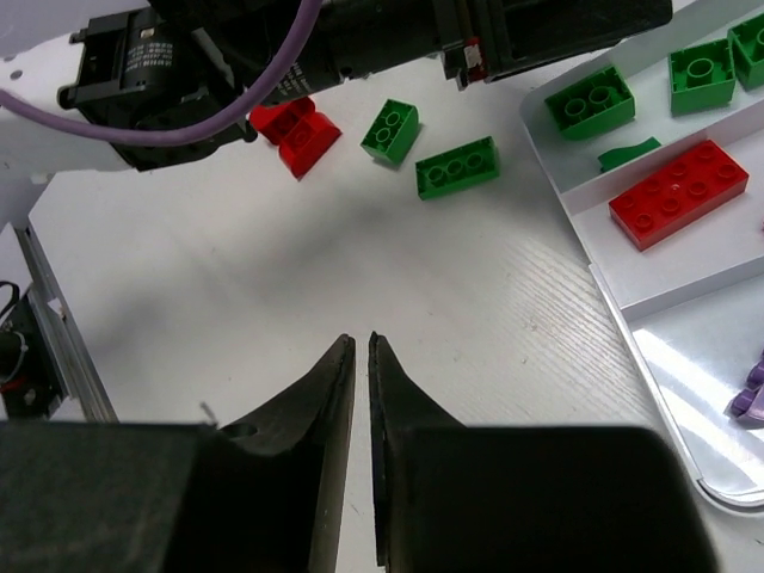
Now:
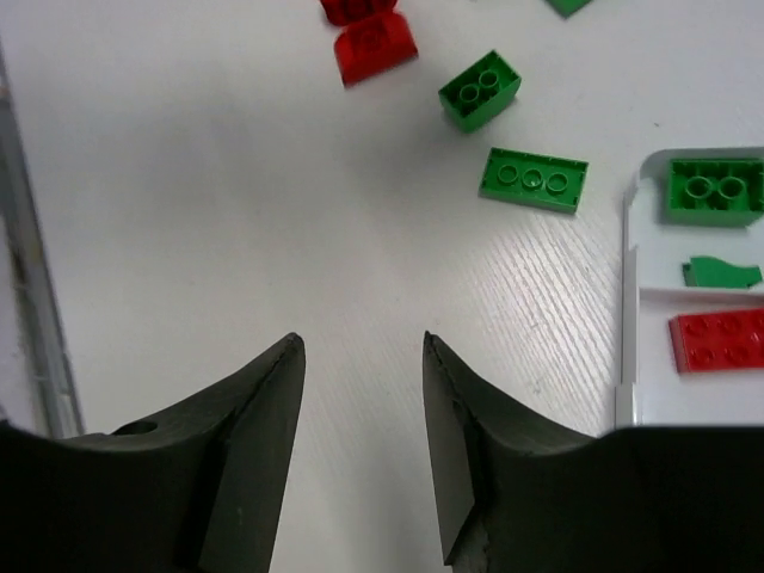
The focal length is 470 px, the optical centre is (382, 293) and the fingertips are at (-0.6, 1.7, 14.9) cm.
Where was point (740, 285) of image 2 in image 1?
[643, 153]
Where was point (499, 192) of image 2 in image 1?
[435, 190]
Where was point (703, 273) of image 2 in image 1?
[611, 162]
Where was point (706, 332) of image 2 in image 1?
[636, 203]
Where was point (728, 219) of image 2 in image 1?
[613, 117]
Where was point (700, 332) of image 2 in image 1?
[631, 205]
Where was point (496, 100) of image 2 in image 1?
[404, 130]
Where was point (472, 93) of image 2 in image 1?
[385, 134]
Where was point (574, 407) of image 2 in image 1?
[570, 324]
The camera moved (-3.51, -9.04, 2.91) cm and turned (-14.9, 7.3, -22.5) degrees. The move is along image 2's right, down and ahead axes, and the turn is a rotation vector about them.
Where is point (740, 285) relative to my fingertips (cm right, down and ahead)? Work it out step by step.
In image 1: (643, 153)
Lens distortion: small
With the camera's turn undone = (643, 153) rotated by (14.9, -7.3, 22.5) degrees = (646, 131)
Shift in y = 131 - 285 = -154 px
Pixels from centre = 131 - 293 = -162 px
Depth = (focal length * move down - pixels from centre * move ahead) / shift = (470 * (-9.04) - (-162) * 2.91) / (-154) = (-4248.8 - (-471.42)) / (-154) = -3777.38 / (-154) = 24.5 cm
Right of the camera: about 19.0 cm
Down from the camera: about -0.4 cm
From the fingertips = (right, down, depth) - fingertips = (19.0, -0.4, 24.5) - (-0.6, 1.7, 14.9) = (19.6, -2.1, 9.6) cm
Between the fingers? no
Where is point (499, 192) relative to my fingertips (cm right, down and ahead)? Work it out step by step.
In image 1: (435, 190)
Lens distortion: small
With the camera's turn undone = (435, 190) rotated by (14.9, -7.3, 22.5) degrees = (441, 76)
Shift in y = 76 - 192 = -116 px
Pixels from centre = 76 - 293 = -217 px
Depth = (focal length * move down - pixels from centre * move ahead) / shift = (470 * (-9.04) - (-217) * 2.91) / (-116) = (-4248.8 - (-631.47)) / (-116) = -3617.33 / (-116) = 31.2 cm
Right of the camera = (x - centre x) * depth / focal length = (499 - 382) * 31.2 / 470 = 7.8 cm
Down from the camera = (y - centre y) * depth / focal length = (192 - 293) * 31.2 / 470 = -6.7 cm
From the fingertips = (right, down, depth) - fingertips = (7.8, -6.7, 31.2) - (-0.6, 1.7, 14.9) = (8.4, -8.4, 16.3) cm
Between the fingers? no
